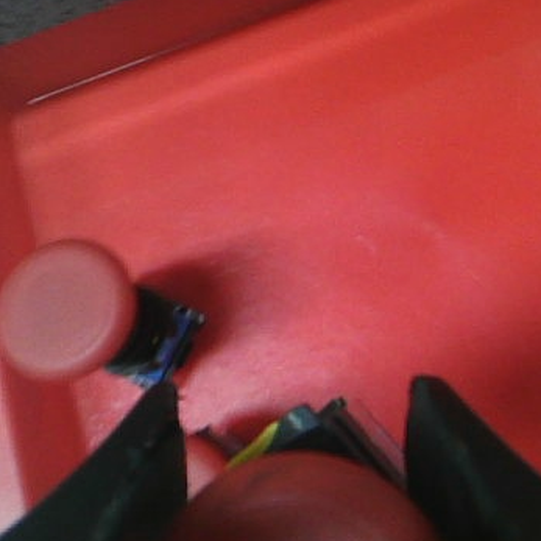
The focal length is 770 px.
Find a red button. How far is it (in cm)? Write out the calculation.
Location: (67, 304)
Edge pixels: (66, 240), (66, 378)
Size in pixels = 378 - 240 = 138 px
Actual size ≈ 3.8 cm
Depth = focal length * actual size / size in pixels = 770 * 3.8 / 138 = 21.2 cm
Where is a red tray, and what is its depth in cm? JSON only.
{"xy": [496, 170], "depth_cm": 28.0}
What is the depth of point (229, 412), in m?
0.267
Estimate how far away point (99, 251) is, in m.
0.214
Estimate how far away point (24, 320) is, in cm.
20.9
